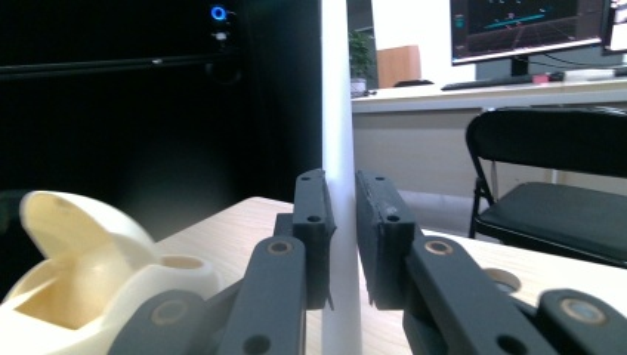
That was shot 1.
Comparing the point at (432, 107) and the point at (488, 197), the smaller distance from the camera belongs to the point at (488, 197).
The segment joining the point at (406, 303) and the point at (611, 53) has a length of 1.7 m.
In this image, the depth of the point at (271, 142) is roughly 1.2 m.
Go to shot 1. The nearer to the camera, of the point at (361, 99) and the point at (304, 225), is the point at (304, 225).
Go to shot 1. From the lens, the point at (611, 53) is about 1.2 m away.
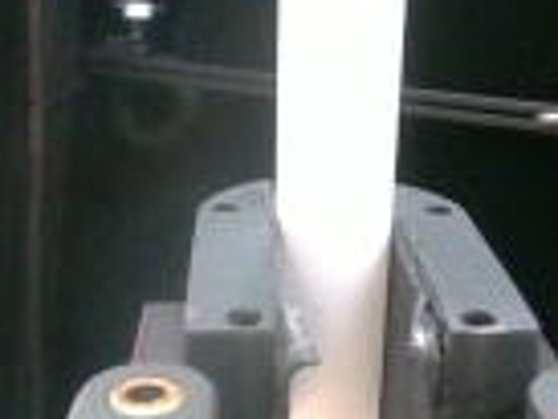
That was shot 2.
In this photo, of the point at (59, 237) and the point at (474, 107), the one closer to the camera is the point at (474, 107).
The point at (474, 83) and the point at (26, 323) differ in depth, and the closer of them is the point at (474, 83).
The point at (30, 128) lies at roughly 1.6 m from the camera.
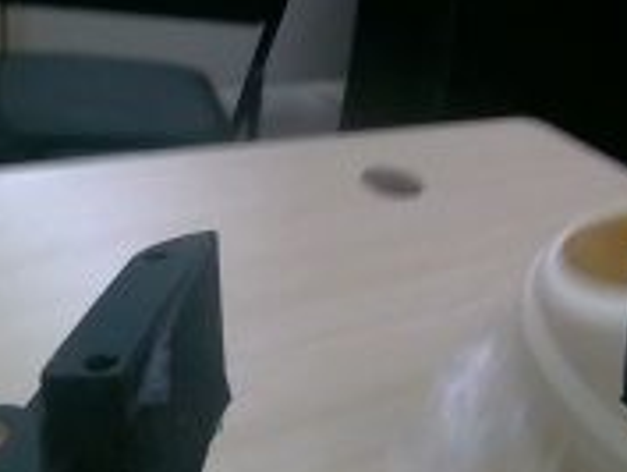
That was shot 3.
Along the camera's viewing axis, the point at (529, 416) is 0.2 m out.
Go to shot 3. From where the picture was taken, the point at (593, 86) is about 1.5 m away.
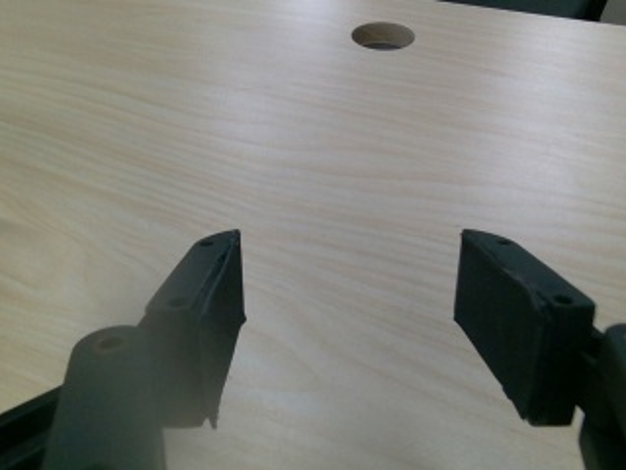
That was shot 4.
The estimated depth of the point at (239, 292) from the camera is 0.1 m.
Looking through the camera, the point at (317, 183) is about 0.2 m away.
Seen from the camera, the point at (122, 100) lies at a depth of 0.3 m.
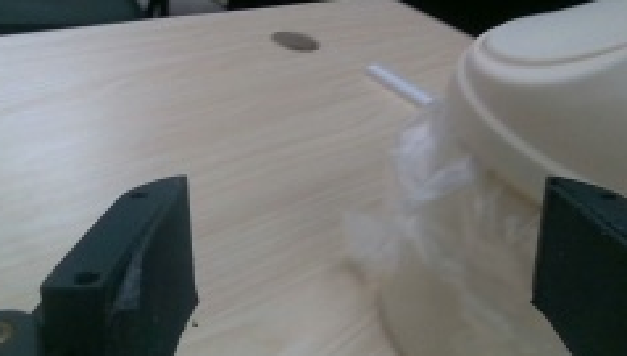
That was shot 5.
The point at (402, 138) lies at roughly 0.3 m from the camera.
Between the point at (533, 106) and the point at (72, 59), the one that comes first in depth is the point at (533, 106).
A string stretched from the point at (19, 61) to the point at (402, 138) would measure 0.3 m.
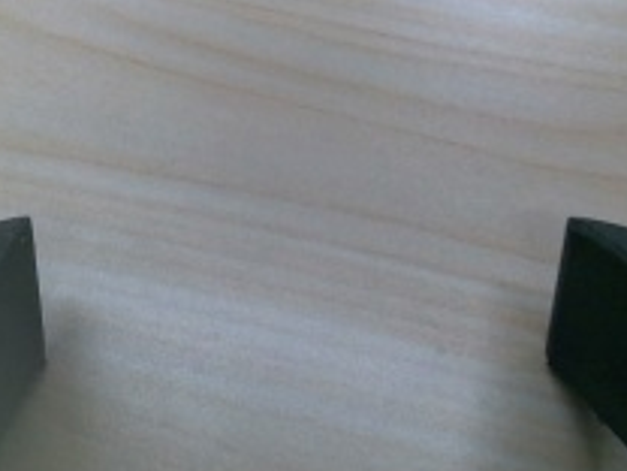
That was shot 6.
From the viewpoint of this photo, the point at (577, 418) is 0.1 m away.
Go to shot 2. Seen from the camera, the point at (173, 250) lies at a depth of 1.6 m.
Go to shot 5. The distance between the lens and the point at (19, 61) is 0.4 m.
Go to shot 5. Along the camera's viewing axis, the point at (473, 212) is 0.2 m out.
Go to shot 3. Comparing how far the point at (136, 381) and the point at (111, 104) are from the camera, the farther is the point at (111, 104).
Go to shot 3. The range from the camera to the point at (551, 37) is 1.6 m.
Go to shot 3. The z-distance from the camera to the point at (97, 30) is 1.6 m.
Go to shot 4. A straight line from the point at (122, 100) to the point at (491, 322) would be 0.3 m long.
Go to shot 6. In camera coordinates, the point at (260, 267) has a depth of 0.1 m.
